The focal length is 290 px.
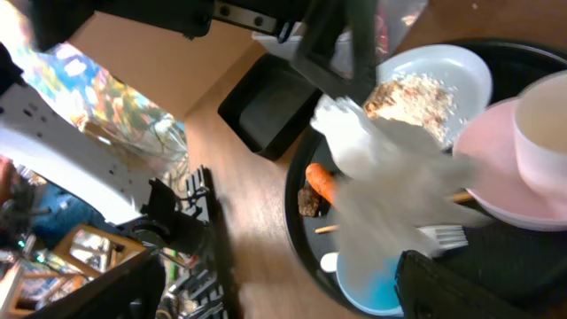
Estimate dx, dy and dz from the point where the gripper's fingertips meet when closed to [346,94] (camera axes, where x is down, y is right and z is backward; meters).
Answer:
(-0.061, 0.027, -0.023)

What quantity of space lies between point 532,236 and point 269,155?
0.369 m

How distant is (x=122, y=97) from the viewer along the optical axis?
2.277 m

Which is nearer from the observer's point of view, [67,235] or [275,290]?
[275,290]

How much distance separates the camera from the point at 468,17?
0.414 meters

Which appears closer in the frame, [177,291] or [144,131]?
[177,291]

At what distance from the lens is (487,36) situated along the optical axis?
0.376 metres

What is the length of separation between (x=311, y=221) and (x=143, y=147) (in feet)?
8.494

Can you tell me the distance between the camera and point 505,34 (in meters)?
0.362

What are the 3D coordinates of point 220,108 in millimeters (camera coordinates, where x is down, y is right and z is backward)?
(-125, -151, -713)

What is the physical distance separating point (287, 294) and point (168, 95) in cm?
73.4

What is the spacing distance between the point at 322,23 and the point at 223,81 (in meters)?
0.774

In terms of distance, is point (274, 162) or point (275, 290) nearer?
point (275, 290)

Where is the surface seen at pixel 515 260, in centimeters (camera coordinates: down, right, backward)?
(8.7, 20.1, -24.5)

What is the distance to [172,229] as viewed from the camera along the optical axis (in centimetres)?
44.2

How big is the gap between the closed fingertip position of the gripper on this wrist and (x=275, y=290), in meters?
0.326

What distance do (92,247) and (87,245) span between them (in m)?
0.053

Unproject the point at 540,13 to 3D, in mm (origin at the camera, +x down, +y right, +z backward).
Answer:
(-176, 315, -347)

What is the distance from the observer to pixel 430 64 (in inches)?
15.70

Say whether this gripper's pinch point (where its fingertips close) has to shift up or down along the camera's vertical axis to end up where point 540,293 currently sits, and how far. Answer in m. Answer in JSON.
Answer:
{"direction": "down", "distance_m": 0.070}

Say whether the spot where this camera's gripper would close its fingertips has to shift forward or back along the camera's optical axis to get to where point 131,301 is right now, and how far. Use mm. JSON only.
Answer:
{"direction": "back", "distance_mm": 19}

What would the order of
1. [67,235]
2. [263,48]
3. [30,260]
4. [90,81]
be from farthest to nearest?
[90,81] → [67,235] → [30,260] → [263,48]

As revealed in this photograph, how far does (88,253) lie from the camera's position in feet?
7.973

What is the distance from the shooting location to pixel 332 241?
0.364m

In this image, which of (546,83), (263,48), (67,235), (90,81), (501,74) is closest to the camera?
(546,83)

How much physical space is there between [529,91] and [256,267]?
37.5 centimetres

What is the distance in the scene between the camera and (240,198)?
0.537 m
